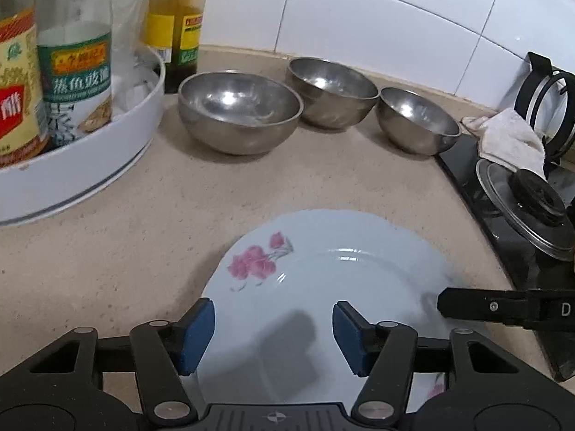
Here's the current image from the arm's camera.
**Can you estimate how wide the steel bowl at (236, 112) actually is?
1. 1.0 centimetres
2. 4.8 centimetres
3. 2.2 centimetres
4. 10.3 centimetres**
4

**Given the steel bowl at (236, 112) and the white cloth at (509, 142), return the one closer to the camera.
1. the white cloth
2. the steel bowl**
2

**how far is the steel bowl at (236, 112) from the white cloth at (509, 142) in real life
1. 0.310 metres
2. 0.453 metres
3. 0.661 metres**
2

